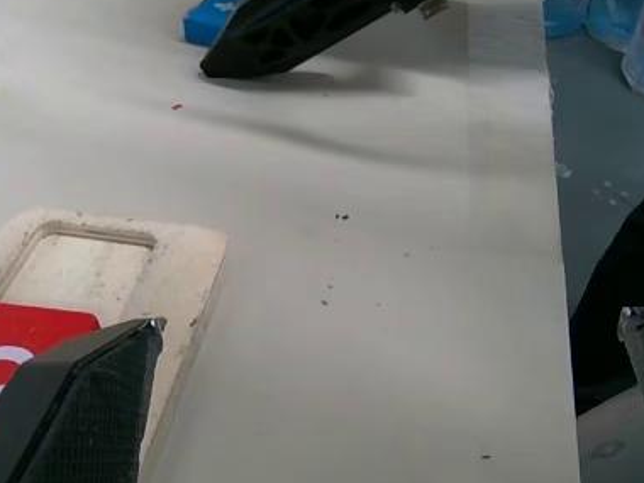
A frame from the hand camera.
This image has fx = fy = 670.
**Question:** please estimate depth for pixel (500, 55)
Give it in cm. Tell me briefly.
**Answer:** That's 25.9 centimetres.

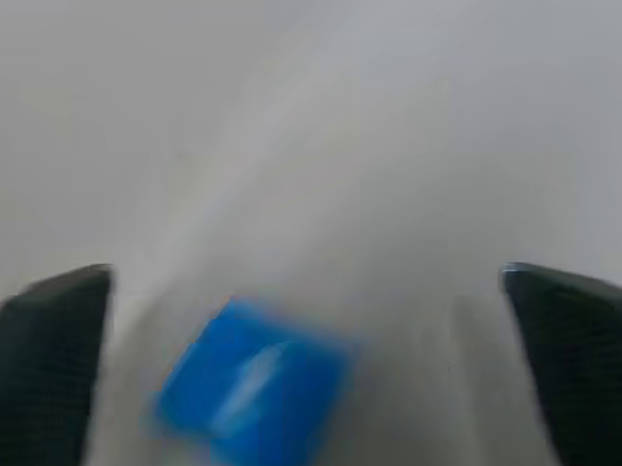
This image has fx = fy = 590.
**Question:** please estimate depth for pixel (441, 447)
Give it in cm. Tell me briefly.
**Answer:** That's 11.9 centimetres.

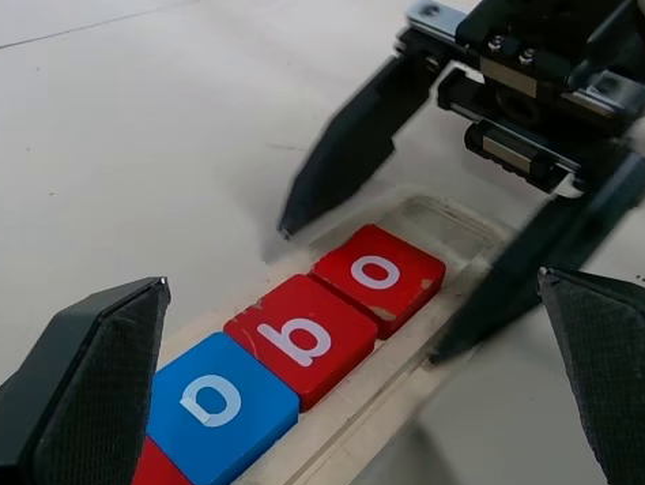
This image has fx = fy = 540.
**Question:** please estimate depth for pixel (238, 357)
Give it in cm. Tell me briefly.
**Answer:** That's 13.2 centimetres.

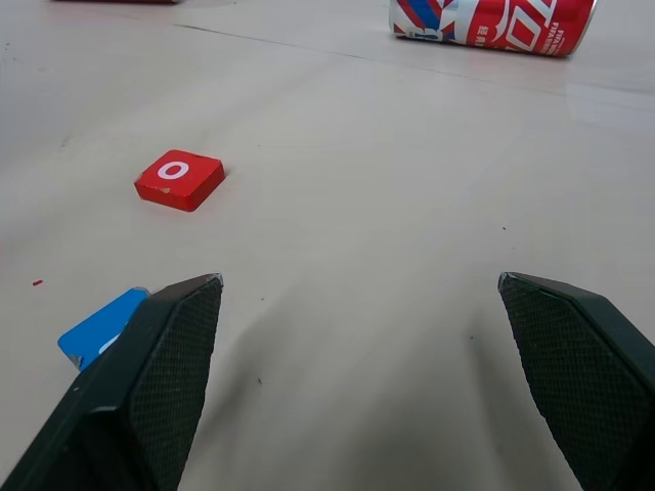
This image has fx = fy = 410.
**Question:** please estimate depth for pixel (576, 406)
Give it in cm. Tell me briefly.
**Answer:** That's 7.2 centimetres.

